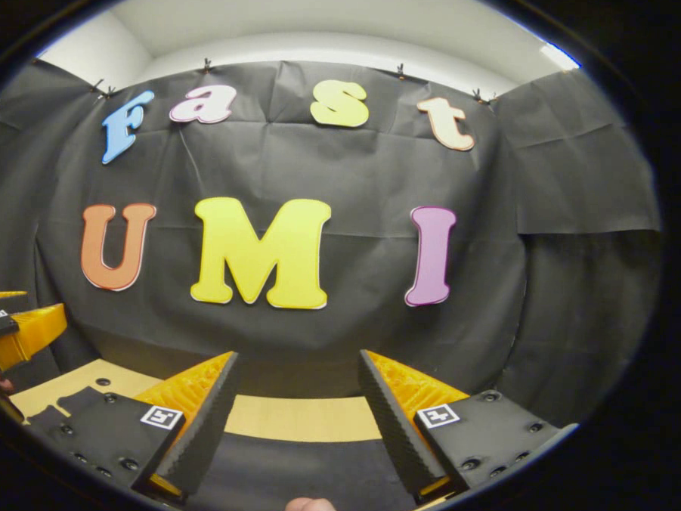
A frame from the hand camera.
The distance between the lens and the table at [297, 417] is 513 millimeters.
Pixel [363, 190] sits 680 millimeters from the camera.
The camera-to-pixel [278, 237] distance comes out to 608 millimeters.
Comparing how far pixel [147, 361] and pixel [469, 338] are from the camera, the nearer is pixel [147, 361].
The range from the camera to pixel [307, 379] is 604 millimeters.
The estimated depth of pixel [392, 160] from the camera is 728 millimeters.
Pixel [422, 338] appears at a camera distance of 684 millimeters.
